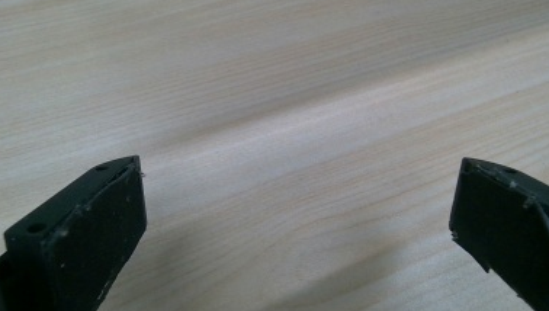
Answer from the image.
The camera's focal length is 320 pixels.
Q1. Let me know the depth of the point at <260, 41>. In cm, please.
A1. around 14.7 cm

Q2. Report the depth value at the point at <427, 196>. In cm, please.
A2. around 12.5 cm

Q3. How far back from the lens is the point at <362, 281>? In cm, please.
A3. around 11.1 cm

